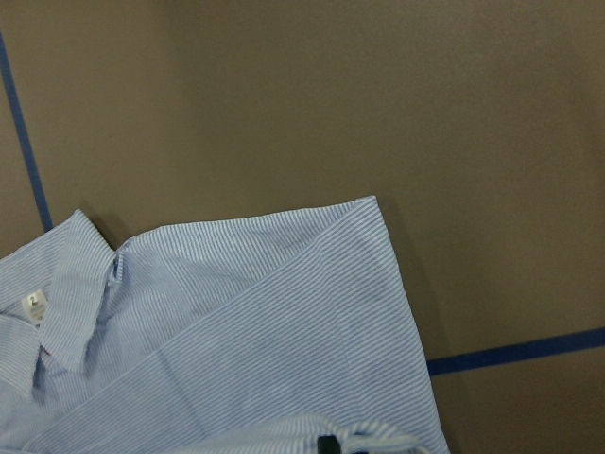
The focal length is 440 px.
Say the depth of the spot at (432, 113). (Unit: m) Approx. 0.252 meters
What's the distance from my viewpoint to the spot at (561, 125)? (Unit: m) Approx. 0.235 meters
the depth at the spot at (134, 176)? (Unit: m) Approx. 0.314 meters
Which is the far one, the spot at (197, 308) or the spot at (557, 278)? The spot at (197, 308)
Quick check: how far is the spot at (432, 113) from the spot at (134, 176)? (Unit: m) Approx. 0.207 meters
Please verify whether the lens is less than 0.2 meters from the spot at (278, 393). No
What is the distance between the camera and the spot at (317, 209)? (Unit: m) Approx. 0.271 meters
